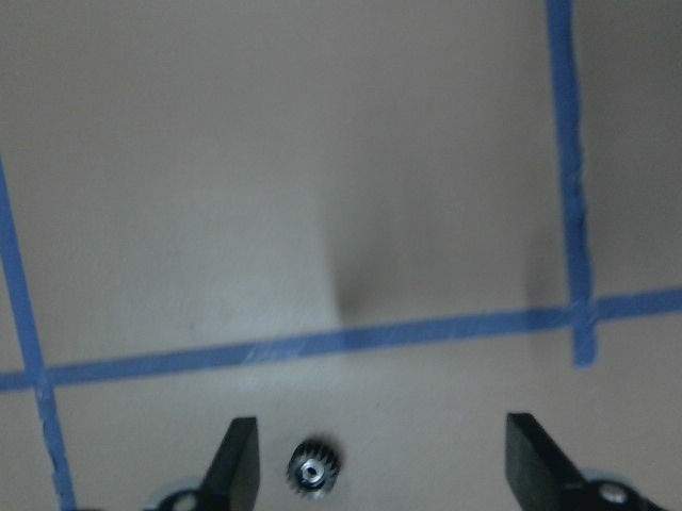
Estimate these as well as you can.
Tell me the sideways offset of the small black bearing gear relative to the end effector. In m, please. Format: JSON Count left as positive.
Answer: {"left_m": 0.025}
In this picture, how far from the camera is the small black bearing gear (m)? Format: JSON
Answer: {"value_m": 0.218}
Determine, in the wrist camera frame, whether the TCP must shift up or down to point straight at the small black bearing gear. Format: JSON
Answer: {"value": "down"}
